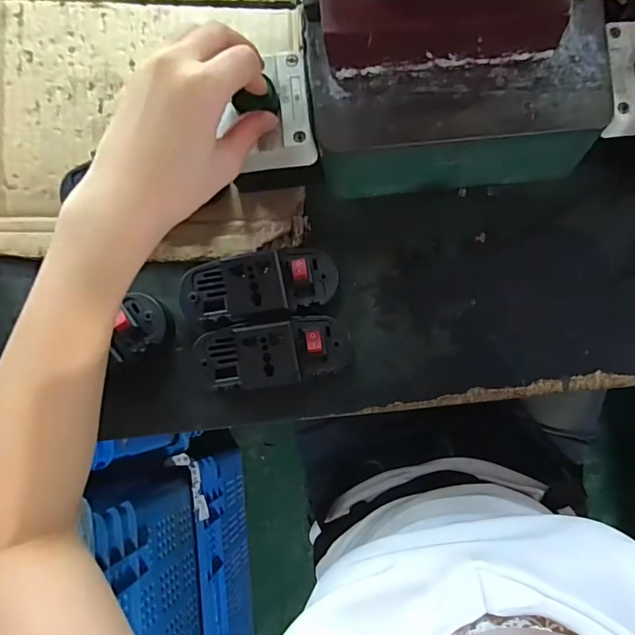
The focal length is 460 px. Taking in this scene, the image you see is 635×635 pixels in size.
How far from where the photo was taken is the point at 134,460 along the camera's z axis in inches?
30.86

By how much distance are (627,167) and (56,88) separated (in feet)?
1.42

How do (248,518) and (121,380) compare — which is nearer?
(121,380)

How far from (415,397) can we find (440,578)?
0.491 ft

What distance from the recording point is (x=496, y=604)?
0.19 metres

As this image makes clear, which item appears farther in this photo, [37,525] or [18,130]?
[18,130]

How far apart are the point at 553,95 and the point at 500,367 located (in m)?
0.18

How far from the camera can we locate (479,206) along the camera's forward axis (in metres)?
0.36

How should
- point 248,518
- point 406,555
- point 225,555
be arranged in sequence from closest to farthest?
point 406,555 → point 225,555 → point 248,518

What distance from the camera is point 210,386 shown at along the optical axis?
344 millimetres

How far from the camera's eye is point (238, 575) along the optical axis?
36.91 inches

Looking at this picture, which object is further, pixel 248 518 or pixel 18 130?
pixel 248 518

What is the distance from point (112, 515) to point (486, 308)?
1.609ft

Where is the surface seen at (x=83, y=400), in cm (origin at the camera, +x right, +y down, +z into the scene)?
(-13.5, 5.1, 29.0)

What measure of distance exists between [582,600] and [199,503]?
2.312ft

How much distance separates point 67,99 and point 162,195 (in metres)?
0.20

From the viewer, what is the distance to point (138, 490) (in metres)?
0.77

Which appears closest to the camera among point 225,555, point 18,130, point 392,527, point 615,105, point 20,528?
point 20,528

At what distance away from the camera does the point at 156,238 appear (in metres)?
0.28

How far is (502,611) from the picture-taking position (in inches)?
7.34

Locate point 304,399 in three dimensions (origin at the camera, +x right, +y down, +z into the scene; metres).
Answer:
(-0.008, 0.064, 0.350)

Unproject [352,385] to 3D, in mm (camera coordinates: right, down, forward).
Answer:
(28, 54, 348)

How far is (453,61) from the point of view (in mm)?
303
